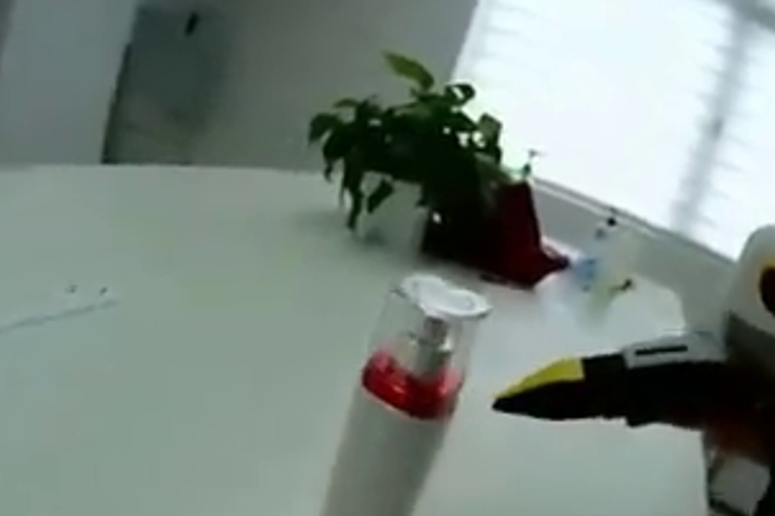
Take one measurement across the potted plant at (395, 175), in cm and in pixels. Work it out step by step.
True size ≈ 30.3 cm
Opposite edges: (346, 219), (469, 110)
Apparent size = √((469 − 346)² + (219 − 110)²) = 164 px
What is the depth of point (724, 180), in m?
2.018
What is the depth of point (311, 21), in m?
2.591
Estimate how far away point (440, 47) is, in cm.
238.8
